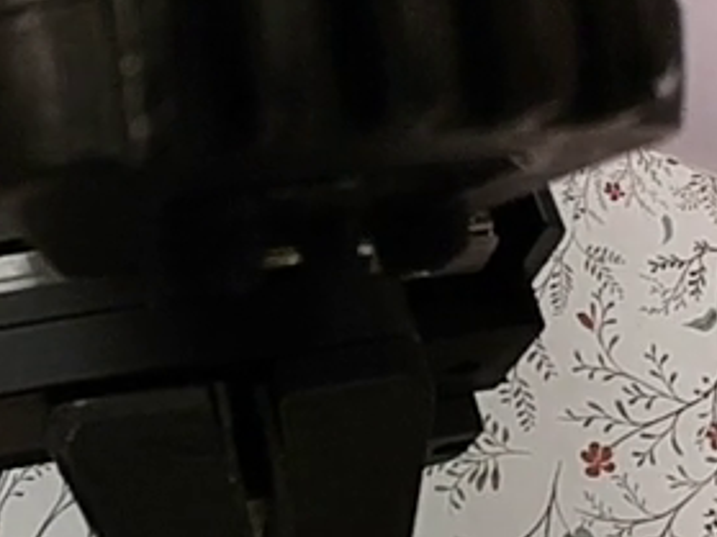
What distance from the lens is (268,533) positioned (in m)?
0.10

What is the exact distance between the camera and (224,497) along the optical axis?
9.6cm

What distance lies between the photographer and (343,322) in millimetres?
105

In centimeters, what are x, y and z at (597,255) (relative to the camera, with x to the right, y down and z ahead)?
(13.4, -0.9, 48.0)

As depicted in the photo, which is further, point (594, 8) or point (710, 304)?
point (710, 304)

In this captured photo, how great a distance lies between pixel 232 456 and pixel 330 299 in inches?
0.88

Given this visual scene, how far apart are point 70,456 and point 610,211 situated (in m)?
0.45

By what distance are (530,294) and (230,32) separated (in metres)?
0.10

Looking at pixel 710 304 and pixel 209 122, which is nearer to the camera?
pixel 209 122

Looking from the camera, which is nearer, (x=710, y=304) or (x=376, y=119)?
(x=376, y=119)

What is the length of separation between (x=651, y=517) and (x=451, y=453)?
27.6cm

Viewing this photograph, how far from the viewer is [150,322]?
10.0 cm

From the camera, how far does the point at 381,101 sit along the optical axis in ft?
0.11

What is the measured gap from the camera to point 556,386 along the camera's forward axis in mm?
422

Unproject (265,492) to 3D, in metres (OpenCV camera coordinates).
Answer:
(-0.011, 0.027, 0.102)

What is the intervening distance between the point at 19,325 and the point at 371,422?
4.3 centimetres

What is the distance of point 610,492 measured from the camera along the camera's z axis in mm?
394

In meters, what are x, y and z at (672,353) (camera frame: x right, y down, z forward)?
(0.169, 0.043, 0.450)

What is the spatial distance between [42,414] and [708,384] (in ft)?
1.36

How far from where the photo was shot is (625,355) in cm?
44.3

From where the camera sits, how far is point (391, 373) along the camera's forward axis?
0.340 ft
